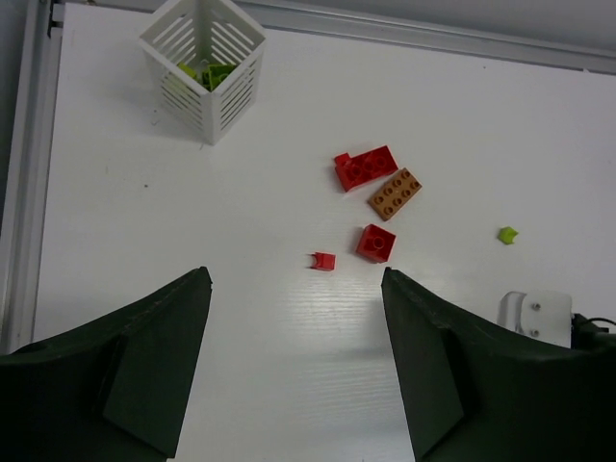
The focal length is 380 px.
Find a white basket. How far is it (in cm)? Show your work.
Position in the image: (193, 33)
Edge pixels: (153, 18), (254, 100)
Size in the image = sqrt((254 - 153)**2 + (100 - 18)**2) = 130 px
Real size ~ 12.3 cm
Distance from the camera = focal length * real size / size in the image = 380 * 12.3 / 130 = 36.0 cm
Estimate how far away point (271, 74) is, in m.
0.442
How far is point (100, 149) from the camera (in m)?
0.379
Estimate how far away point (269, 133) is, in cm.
42.6
